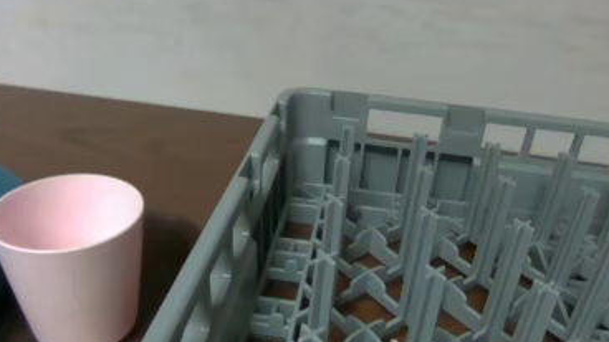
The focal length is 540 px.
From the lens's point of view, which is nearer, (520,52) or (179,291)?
(179,291)

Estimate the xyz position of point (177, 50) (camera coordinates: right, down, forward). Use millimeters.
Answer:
(-144, -138, 629)

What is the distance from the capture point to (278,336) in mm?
321

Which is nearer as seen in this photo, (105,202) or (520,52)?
(105,202)

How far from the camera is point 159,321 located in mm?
200

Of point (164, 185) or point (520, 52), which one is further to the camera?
point (520, 52)

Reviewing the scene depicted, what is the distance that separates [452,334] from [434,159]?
0.515 ft

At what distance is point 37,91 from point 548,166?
1.917 feet

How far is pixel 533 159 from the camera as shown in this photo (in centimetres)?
43.2

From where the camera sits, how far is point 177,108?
0.648 m

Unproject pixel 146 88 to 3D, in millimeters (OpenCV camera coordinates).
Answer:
(-189, -99, 658)

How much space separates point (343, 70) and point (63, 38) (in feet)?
1.098

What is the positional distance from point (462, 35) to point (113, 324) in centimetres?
43.8

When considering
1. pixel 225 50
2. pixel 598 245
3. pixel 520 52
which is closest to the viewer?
pixel 598 245

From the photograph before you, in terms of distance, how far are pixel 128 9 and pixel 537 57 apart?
17.69 inches

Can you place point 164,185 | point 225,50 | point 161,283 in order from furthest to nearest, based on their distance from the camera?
point 225,50
point 164,185
point 161,283

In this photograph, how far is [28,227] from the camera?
0.991 ft

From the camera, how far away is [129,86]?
662 mm

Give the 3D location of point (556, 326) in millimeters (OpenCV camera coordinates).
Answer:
(158, 97, 324)

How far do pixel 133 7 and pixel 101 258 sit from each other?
16.71 inches

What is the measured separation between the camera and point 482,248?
38.9 centimetres

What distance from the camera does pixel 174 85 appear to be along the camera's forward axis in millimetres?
650

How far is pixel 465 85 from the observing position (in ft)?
1.904
